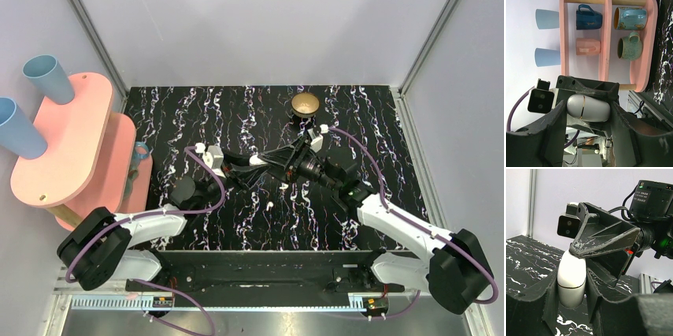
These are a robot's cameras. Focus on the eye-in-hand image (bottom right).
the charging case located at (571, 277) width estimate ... 2 cm
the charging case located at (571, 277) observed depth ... 10 cm
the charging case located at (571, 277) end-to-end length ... 4 cm
